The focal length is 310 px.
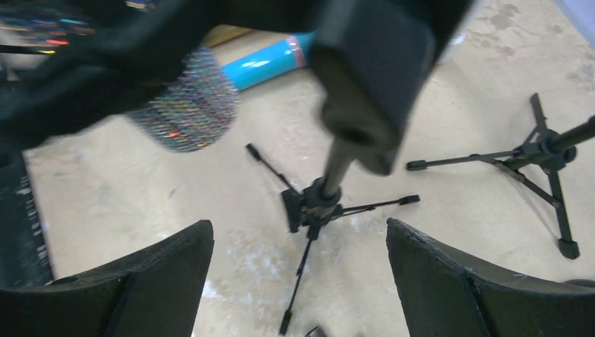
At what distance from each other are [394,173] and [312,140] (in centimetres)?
10.2

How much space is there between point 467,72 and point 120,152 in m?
0.44

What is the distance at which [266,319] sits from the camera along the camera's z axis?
305 mm

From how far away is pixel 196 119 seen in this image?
0.10m

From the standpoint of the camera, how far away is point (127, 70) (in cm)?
5.2

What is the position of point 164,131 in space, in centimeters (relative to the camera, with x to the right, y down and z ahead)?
(-4.5, -1.3, 9.8)

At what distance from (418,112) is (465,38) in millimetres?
132

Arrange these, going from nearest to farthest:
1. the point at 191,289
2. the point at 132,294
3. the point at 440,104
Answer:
the point at 132,294 → the point at 191,289 → the point at 440,104

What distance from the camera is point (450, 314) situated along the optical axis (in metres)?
0.08

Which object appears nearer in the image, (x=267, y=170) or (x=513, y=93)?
(x=267, y=170)

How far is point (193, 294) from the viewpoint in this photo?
0.388 feet

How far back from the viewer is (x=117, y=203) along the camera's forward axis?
1.103 feet

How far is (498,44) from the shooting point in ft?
1.30

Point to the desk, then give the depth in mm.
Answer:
[140,203], 336 mm

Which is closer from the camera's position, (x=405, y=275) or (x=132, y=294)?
(x=132, y=294)

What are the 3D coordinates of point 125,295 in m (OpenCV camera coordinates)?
(-0.043, 0.030, 0.073)

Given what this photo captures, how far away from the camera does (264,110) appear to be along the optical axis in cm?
36.7

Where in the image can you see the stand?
(318, 197)

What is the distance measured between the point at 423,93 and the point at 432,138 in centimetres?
6.0
